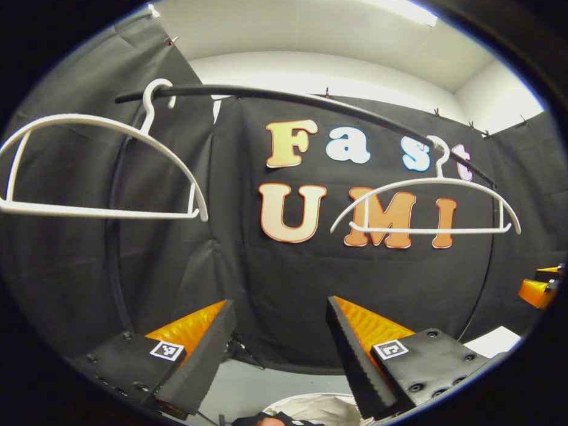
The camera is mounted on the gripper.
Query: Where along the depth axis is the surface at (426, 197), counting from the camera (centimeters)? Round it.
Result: 80 cm
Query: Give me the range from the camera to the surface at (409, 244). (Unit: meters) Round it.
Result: 0.79 m
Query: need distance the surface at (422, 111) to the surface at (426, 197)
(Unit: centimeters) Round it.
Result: 76 cm
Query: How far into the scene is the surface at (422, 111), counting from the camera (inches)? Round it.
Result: 36 in
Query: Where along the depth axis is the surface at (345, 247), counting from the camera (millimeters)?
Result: 844 mm
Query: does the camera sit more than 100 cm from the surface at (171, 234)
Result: no
